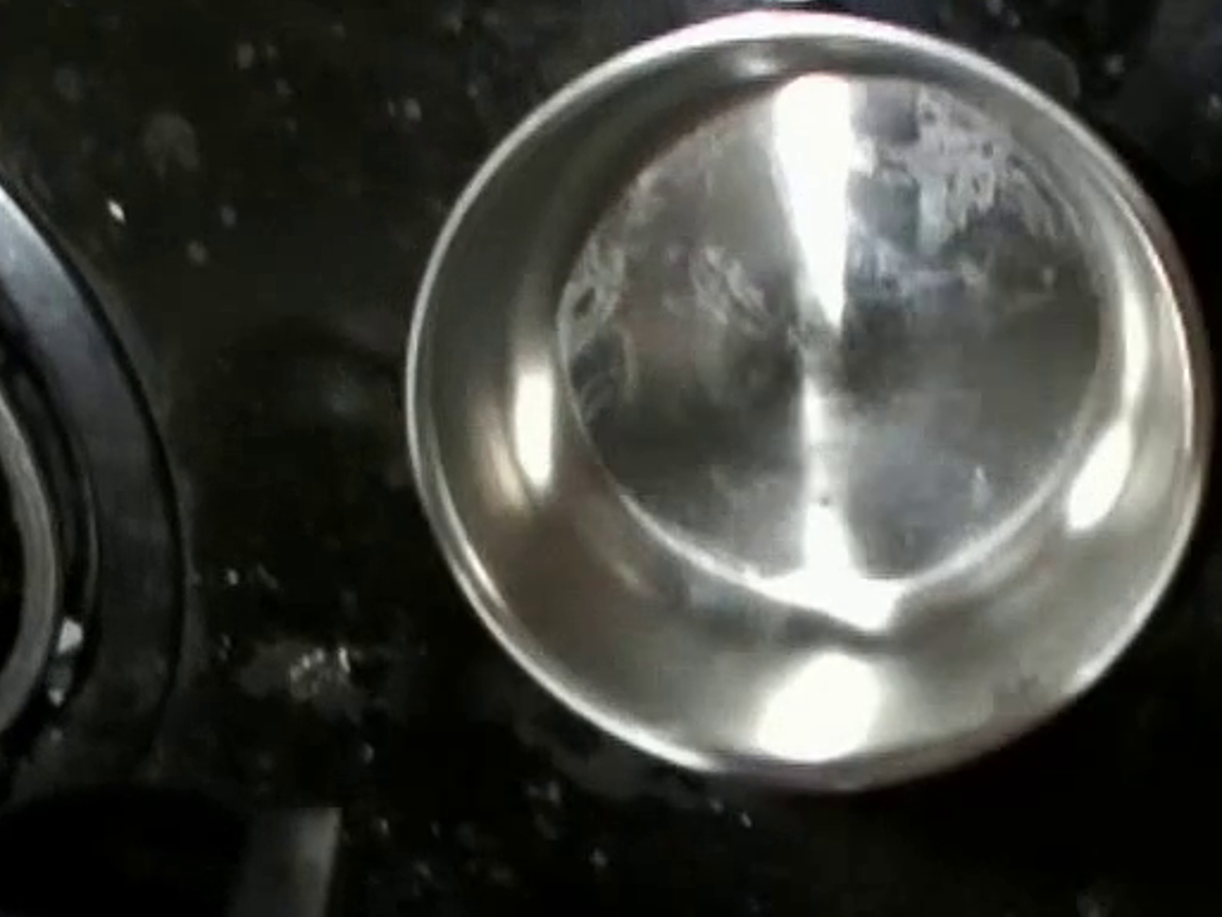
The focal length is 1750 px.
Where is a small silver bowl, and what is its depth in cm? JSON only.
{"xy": [811, 387], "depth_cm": 28.3}
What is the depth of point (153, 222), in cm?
30.2
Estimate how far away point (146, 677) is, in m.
0.35
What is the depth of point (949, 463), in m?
0.28
